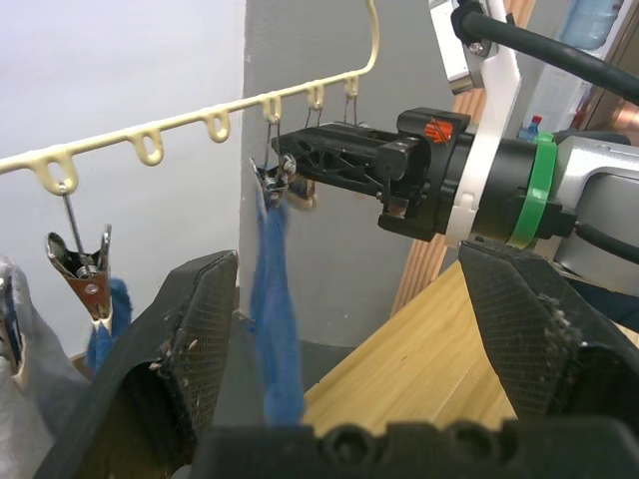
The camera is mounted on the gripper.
**Question:** Camera distance of pixel (x=490, y=192)? Tell me briefly.
**Answer:** About 166 mm.

**Question:** What's the length of the vector from pixel (x=441, y=316) to pixel (x=201, y=412)? Tell me briefly.
**Answer:** Approximately 463 mm.

**Question:** is pixel (x=212, y=462) nearer to camera compared to pixel (x=201, y=412)
Reply YES or NO.
**Answer:** YES

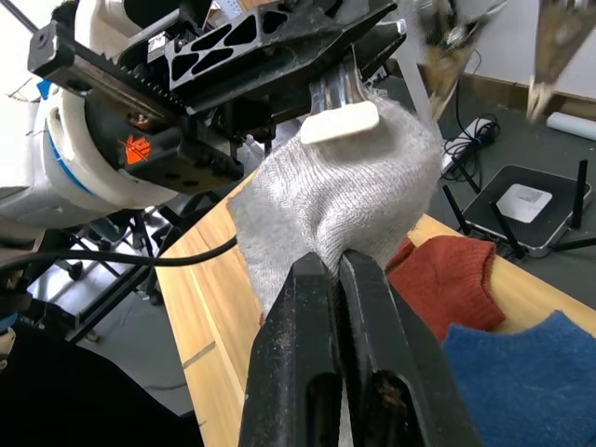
**Question:** Camera distance of pixel (x=439, y=331)? Tell me briefly.
**Answer:** About 291 mm.

**Question:** What's the length of the vector from pixel (x=322, y=44) to pixel (x=179, y=98)? Tell me briefly.
**Answer:** Approximately 56 mm.

**Question:** is pixel (x=179, y=98) nearer to camera compared to pixel (x=327, y=219)
Reply YES or NO.
**Answer:** NO

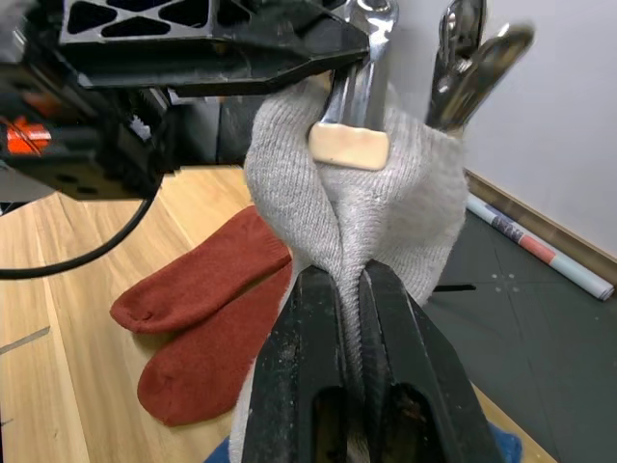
**Question:** Camera distance of pixel (x=108, y=130)? Tell me briefly.
**Answer:** About 107 mm.

**Question:** What's the length of the vector from pixel (x=266, y=78) to pixel (x=5, y=402)? Tell me briefly.
**Answer:** Approximately 376 mm.

**Question:** is pixel (x=5, y=402) nearer to camera compared to pixel (x=266, y=78)
Reply YES or NO.
**Answer:** NO

